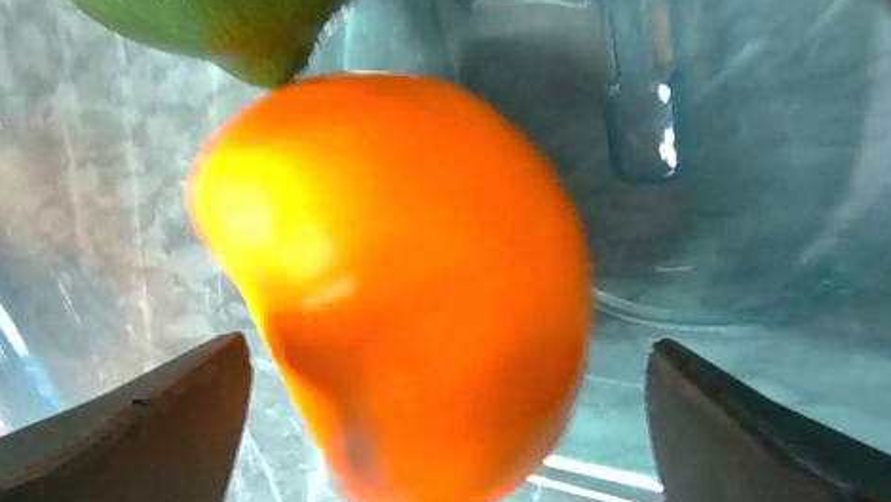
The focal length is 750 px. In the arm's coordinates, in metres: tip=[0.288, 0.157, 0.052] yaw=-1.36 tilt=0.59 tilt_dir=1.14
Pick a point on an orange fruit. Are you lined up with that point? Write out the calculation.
Orange fruit: at (398, 236)
Where the gripper would land: (442, 355)
Offset right in the picture ≈ 0.008 m (measured in the arm's xy plane; from this camera angle, the point appears left of the landing spot)
Offset up in the picture ≈ 0.040 m
Picture right, in the arm's axes = (cos(yaw), sin(yaw)) = (cos(-1.36), sin(-1.36)) = (0.209, -0.978)
Picture up, in the arm's axes = (-sin(yaw), cos(yaw)) = (0.978, 0.209)
Move = offset right × picture right + offset up × picture up = 0.008 × (0.209, -0.978) + 0.040 × (0.978, 0.209) = (0.041, 0.001) m
Target = tip + move = (0.288, 0.157) + (0.041, 0.001) = (0.329, 0.158) m
Distance to move = √(0.041² + 0.001²) = 0.041 m
Lined up (within 0.02 m)? 0.041 ≥ 0.02, so no
